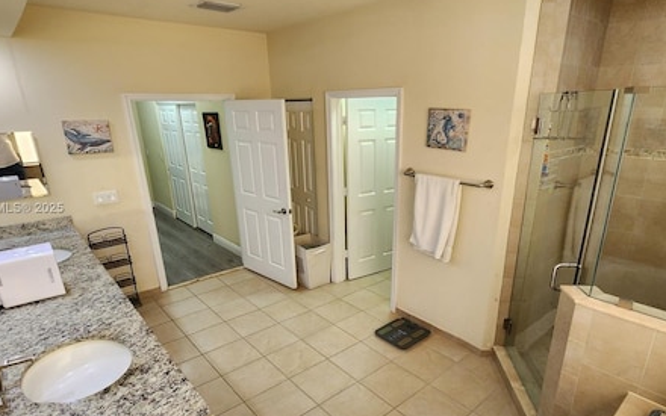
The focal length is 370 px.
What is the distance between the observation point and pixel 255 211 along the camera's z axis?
12.8ft

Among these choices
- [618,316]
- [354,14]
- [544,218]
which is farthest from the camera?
[354,14]

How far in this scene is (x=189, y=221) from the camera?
5.88m

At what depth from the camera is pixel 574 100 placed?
218 cm

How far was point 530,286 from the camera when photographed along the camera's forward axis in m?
2.49

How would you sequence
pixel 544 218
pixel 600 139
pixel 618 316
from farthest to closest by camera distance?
pixel 544 218 > pixel 600 139 > pixel 618 316

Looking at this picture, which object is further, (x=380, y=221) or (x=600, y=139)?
(x=380, y=221)

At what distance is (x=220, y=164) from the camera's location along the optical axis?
184 inches

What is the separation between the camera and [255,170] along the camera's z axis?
372cm

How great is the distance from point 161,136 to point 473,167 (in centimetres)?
525

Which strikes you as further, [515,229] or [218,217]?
[218,217]

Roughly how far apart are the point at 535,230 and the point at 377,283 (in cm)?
180

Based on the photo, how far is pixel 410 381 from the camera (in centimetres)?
247

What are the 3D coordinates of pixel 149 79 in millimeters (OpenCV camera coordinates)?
(-1604, -1135, 3334)

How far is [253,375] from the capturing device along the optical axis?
261 cm

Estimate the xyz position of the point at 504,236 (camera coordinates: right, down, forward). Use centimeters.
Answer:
(116, 19, 238)

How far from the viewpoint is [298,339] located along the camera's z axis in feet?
9.76

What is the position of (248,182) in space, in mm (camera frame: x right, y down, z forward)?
(-854, -268, 3862)

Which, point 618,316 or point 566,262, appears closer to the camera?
point 618,316

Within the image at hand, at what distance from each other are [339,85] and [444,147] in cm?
116

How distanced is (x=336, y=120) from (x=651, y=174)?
246 cm

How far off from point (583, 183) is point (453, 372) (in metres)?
1.54

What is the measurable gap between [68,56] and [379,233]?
10.2 feet
